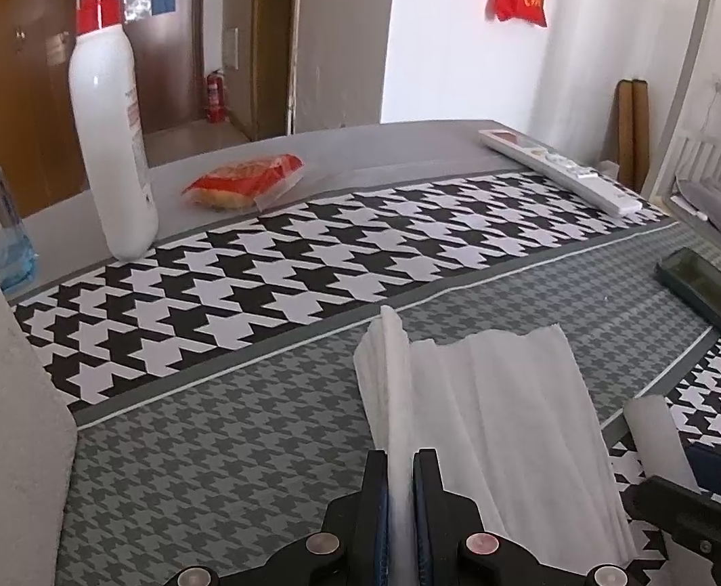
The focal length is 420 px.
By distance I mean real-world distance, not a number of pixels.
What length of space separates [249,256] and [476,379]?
15.1 cm

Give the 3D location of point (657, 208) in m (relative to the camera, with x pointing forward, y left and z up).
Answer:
(0.367, -0.319, 0.106)

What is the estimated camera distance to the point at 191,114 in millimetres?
3264

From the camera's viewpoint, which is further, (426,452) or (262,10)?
(262,10)

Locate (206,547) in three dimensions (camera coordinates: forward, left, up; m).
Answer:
(0.113, 0.054, -0.082)

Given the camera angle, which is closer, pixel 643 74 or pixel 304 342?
pixel 304 342

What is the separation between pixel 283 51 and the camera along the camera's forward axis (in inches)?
90.43

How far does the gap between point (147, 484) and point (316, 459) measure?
0.219ft

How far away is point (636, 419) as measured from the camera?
15.0 cm

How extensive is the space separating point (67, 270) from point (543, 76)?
70.47 inches

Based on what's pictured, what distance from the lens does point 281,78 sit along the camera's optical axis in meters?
2.408

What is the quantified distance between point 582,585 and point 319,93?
1841 millimetres

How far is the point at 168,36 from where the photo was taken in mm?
2738

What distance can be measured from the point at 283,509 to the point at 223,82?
145.05 inches

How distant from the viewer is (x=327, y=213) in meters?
0.286

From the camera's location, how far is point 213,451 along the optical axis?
0.143 meters

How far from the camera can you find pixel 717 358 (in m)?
0.190

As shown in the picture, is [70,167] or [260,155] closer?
[260,155]

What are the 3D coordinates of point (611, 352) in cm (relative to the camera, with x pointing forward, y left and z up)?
(19.0, -13.2, -2.8)

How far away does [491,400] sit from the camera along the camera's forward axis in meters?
0.158

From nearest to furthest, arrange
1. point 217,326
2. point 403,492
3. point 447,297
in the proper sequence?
point 403,492 → point 217,326 → point 447,297

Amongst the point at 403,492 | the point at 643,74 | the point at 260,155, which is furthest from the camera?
the point at 643,74

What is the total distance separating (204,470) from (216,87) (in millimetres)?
3646
